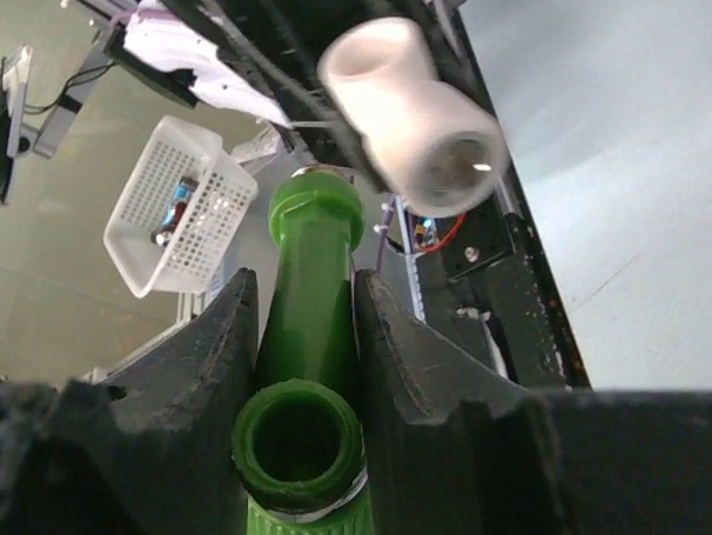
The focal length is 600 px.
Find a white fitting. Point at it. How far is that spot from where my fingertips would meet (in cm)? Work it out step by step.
Where the fingertips would meet: at (307, 276), depth ≈ 14.9 cm
White fitting: at (437, 152), depth ≈ 18.1 cm
Forward = object depth - fingertip depth = 18.1 - 14.9 = 3.2 cm
Right of the fingertips ≈ 3.9 cm
Down from the fingertips ≈ -3.4 cm
Total distance = sqrt(forward^2 + right^2 + down^2) = sqrt(3.2^2 + 3.9^2 + (-3.4)^2) = 6.1 cm
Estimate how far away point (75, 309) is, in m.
1.738
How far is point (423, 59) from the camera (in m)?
0.193
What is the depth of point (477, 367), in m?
0.084
